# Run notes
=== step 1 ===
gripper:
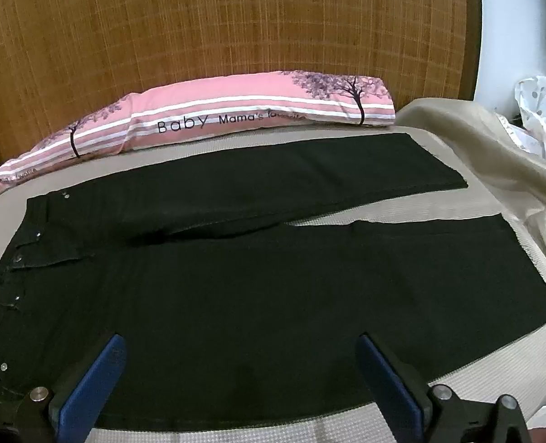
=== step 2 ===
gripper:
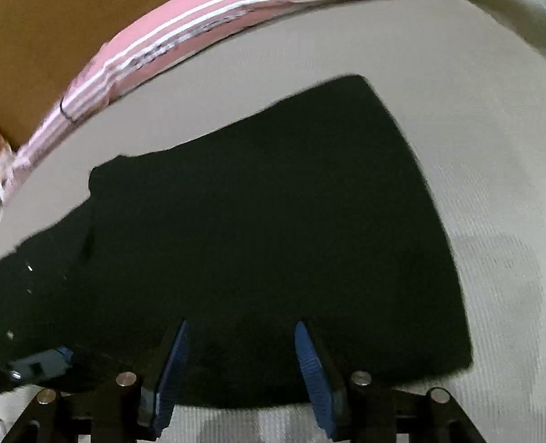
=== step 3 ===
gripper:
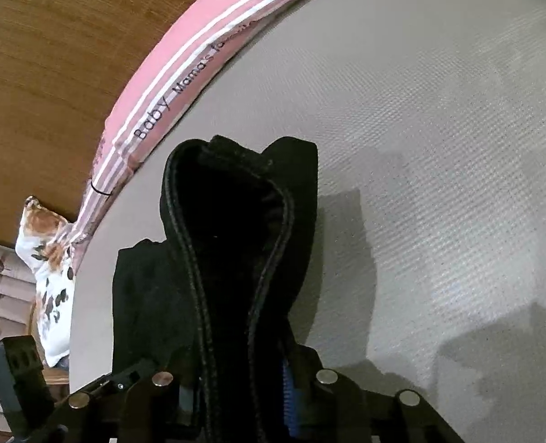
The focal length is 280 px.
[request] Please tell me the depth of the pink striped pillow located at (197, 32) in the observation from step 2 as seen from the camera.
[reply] 35.3 cm
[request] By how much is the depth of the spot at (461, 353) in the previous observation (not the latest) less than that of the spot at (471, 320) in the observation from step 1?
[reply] 12.7 cm
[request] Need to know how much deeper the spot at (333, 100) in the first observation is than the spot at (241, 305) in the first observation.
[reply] 27.8 cm
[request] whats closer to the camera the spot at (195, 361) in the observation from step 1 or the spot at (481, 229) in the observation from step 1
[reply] the spot at (195, 361) in the observation from step 1
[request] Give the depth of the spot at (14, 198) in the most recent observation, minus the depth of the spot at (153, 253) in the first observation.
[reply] 39.8 cm
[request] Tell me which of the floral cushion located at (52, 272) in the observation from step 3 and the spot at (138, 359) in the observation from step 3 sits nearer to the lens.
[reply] the spot at (138, 359) in the observation from step 3
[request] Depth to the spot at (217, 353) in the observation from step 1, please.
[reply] 20.9 cm
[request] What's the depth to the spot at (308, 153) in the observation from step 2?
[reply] 18.5 cm
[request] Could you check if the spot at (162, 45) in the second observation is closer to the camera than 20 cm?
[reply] nope
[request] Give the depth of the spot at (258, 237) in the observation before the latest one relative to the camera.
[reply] 14.8 cm
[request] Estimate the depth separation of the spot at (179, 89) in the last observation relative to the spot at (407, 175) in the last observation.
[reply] 23.4 cm
